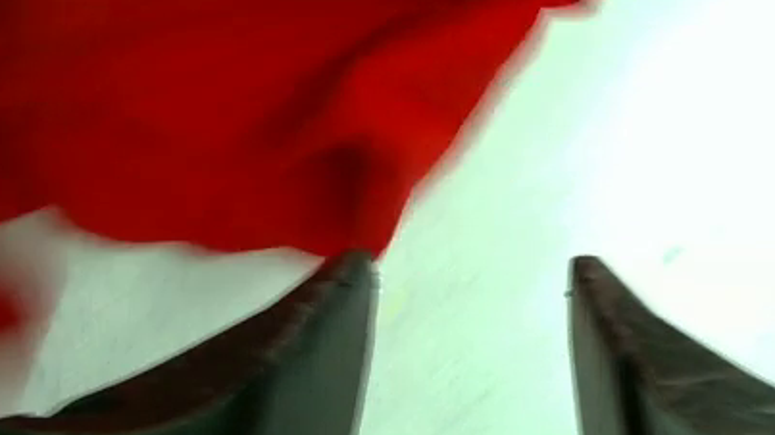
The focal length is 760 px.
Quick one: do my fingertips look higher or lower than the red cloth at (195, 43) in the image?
lower
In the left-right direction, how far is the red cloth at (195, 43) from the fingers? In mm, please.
left: 87
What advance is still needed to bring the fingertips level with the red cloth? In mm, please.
98
